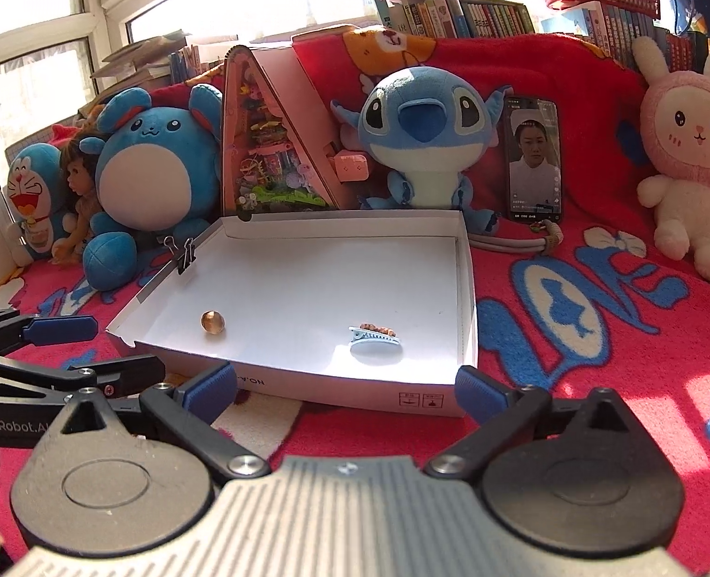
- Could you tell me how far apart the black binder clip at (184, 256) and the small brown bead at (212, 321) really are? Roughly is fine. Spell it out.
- Five inches
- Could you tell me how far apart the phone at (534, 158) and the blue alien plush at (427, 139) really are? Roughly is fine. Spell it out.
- Six inches
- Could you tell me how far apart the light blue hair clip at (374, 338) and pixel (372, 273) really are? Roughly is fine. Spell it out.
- Four inches
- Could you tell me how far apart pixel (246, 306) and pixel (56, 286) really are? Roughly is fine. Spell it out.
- Fifteen inches
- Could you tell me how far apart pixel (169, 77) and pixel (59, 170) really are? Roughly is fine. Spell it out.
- Eleven inches
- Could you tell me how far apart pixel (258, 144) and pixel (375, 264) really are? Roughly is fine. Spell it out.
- Eight inches
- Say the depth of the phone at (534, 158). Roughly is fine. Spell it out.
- Fifteen inches
